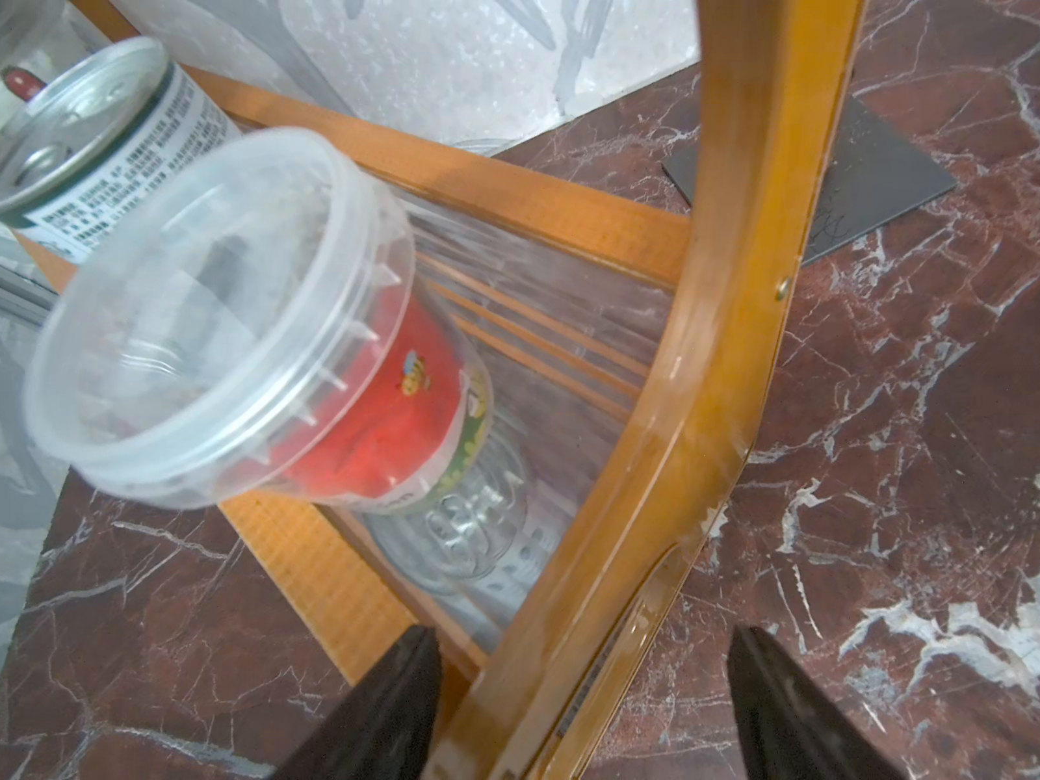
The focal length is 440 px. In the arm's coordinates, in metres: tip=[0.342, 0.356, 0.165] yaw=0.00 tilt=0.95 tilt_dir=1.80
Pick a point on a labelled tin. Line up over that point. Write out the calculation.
Labelled tin: at (122, 120)
Spot straight below the gripper: (585, 643)
Gap right in the picture ≈ -0.124 m
Gap up in the picture ≈ 0.127 m
Picture right, in the arm's axes = (cos(yaw), sin(yaw)) = (cos(0.00), sin(0.00)) = (1.000, 0.000)
Picture up, in the arm's axes = (-sin(yaw), cos(yaw)) = (0.000, 1.000)
Move = gap right × picture right + gap up × picture up = -0.124 × (1.000, 0.000) + 0.127 × (0.000, 1.000) = (-0.124, 0.127) m
New position = tip + move = (0.342, 0.356) + (-0.124, 0.127) = (0.218, 0.483) m
Length of the move = √((-0.124)² + 0.127²) = 0.177 m
Lined up before the move (within 0.02 m)? 0.177 ≥ 0.02, so no
